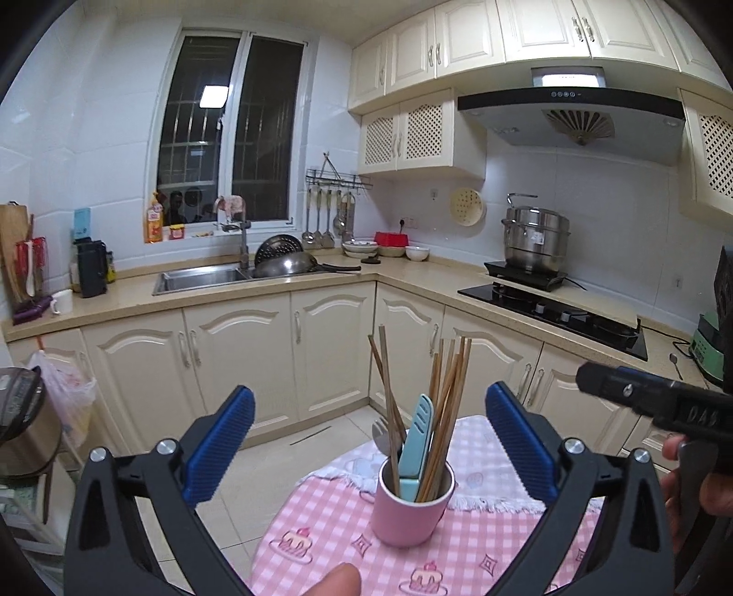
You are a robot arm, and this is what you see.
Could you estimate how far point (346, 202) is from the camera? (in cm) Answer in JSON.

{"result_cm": 173.2}

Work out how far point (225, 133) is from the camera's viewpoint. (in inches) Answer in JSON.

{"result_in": 47.9}

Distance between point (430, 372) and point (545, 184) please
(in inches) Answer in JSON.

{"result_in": 42.2}

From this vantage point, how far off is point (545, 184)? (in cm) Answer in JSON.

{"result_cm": 109.6}

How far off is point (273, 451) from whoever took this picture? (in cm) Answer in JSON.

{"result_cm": 116.4}

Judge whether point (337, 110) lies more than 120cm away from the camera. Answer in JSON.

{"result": true}

